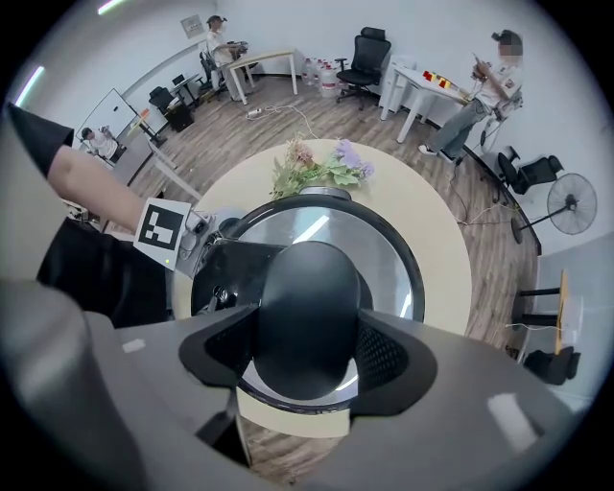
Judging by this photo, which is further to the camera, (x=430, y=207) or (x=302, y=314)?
(x=430, y=207)

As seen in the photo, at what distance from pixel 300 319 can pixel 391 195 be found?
0.470 m

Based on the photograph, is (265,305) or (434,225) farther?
(434,225)

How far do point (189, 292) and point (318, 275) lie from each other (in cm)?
46.5

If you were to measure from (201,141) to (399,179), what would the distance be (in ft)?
9.047

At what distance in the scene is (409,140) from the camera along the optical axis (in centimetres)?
144.1

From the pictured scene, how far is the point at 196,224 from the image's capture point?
17.5 centimetres

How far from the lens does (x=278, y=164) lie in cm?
39.1

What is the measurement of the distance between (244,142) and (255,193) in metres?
1.768

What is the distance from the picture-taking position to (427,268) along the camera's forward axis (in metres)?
0.342

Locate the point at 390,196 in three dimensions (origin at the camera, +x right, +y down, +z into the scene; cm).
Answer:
(27.1, -14.3, 41.1)

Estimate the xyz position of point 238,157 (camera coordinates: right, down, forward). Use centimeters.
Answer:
(-82.4, -102.0, 153.9)

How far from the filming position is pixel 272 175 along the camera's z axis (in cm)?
45.8

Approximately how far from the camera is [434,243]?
0.360 m

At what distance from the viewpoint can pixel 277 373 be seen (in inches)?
3.57

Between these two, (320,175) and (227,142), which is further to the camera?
(227,142)

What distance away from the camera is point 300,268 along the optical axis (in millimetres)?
93
